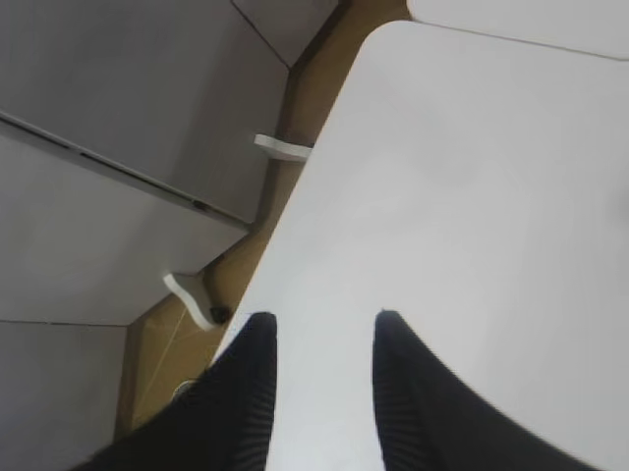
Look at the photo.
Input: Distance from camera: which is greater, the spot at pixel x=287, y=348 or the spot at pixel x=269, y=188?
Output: spot at pixel x=269, y=188
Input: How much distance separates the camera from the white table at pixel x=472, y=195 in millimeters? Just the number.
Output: 343
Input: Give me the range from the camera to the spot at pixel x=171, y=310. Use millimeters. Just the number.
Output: 1201
